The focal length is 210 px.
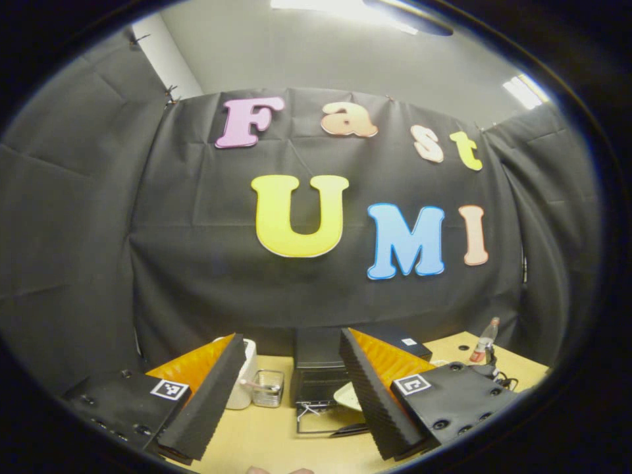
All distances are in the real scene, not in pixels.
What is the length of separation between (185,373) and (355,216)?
75.4cm

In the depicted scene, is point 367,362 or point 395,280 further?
point 395,280

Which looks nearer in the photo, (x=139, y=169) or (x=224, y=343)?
(x=224, y=343)

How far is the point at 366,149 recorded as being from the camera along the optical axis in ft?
2.667

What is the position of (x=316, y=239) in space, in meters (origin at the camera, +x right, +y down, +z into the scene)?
(0.002, 0.009, 0.742)

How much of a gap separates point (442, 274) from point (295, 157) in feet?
2.724

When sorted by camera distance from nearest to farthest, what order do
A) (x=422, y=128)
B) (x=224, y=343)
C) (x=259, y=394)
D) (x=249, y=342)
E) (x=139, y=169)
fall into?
1. (x=224, y=343)
2. (x=259, y=394)
3. (x=249, y=342)
4. (x=139, y=169)
5. (x=422, y=128)

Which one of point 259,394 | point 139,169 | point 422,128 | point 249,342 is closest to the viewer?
point 259,394

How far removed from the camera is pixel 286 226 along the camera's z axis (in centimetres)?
73.7

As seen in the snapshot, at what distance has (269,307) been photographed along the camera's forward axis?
2.317ft

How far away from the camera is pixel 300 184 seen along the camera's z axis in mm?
777

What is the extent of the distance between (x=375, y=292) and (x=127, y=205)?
1.033 metres

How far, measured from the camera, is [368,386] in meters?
0.075

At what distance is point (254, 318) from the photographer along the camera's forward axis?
0.696 m

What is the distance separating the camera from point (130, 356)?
16.49 inches

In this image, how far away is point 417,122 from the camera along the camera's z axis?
863 mm

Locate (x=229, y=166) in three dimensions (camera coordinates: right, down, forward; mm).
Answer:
(-337, -324, 749)

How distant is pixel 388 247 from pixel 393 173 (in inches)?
13.78

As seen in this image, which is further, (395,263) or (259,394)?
(395,263)

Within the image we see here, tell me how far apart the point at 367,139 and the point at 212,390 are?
3.226 ft

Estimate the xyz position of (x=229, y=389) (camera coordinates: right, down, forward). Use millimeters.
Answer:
(-47, 104, 86)

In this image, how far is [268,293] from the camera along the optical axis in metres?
0.710

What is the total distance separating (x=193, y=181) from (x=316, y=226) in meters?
0.540
